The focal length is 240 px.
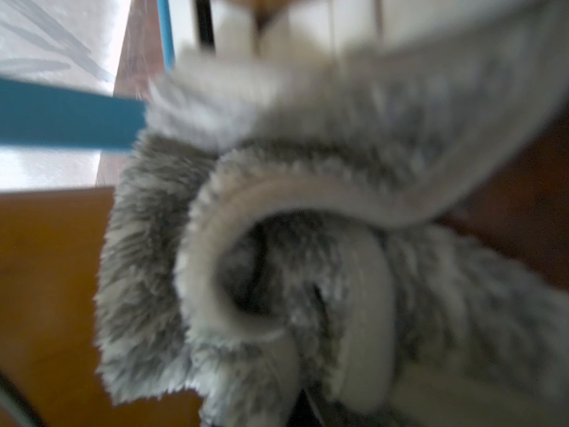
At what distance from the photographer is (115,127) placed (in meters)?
0.091

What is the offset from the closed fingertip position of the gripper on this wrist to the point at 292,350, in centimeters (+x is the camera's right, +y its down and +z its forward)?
(1.0, -2.1, -3.8)

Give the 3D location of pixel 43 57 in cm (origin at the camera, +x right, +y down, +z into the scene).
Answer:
(-28.2, -17.0, 25.5)

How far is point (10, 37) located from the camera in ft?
0.742

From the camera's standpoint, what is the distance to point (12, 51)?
0.239m

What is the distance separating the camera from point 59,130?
0.078m

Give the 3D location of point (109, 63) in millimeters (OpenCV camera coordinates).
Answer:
(-222, -177, 285)

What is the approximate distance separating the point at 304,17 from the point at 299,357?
0.073m

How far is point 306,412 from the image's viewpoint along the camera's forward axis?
63mm

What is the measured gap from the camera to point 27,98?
0.072 m

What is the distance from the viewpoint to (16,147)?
0.071 m

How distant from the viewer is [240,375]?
0.053 meters

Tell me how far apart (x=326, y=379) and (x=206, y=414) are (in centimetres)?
3.2

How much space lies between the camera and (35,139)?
73mm

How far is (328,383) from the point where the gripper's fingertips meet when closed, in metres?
0.047

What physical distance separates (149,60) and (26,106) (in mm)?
130

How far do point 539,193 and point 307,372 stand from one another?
0.055 meters

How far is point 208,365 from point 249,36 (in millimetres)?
82

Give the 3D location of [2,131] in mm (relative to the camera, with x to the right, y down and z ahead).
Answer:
(-89, -24, 68)

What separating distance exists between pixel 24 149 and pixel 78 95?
0.025 metres
